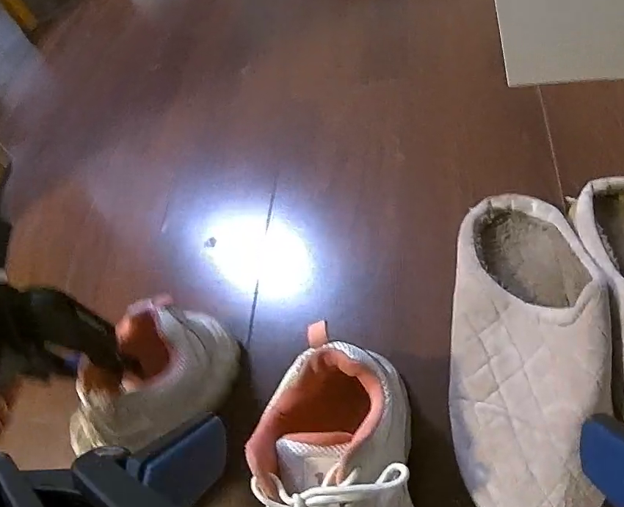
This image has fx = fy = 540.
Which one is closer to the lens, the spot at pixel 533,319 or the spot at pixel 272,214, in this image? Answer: spot at pixel 533,319
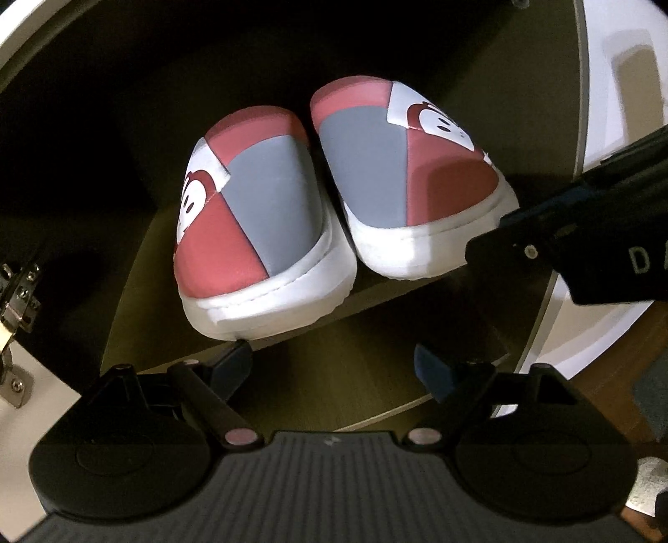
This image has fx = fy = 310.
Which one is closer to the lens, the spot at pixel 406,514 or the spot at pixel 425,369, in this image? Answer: spot at pixel 406,514
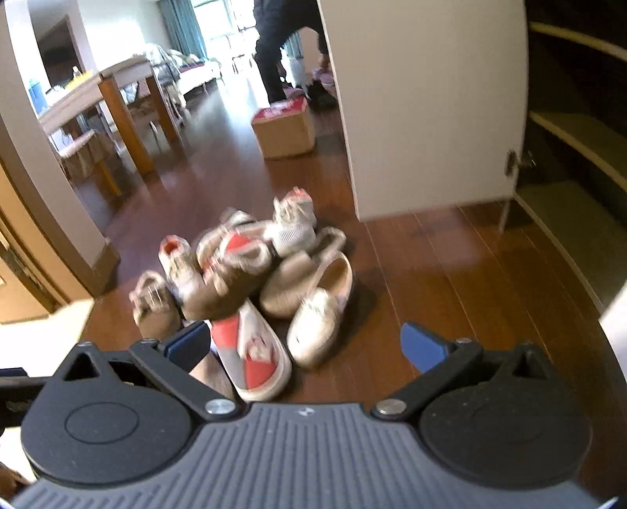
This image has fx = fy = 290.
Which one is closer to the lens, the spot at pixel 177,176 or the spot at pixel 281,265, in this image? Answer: spot at pixel 281,265
